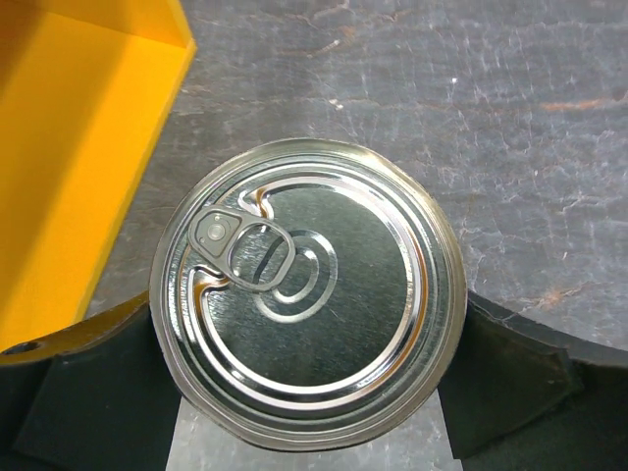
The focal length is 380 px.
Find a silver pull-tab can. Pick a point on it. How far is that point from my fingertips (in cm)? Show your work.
Where the fingertips would meet: at (309, 280), depth ≈ 14.9 cm
Silver pull-tab can: at (315, 352), depth ≈ 9.7 cm
Ahead = object depth - fingertip depth = 9.7 - 14.9 = -5.2 cm
Right of the fingertips ≈ 0.2 cm
Down from the fingertips ≈ 1.2 cm
Straight-line distance = sqrt(ahead^2 + right^2 + down^2) = sqrt((-5.2)^2 + 0.2^2 + 1.2^2) = 5.3 cm
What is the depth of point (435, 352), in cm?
9.6
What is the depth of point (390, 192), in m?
0.110
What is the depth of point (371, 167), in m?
0.113
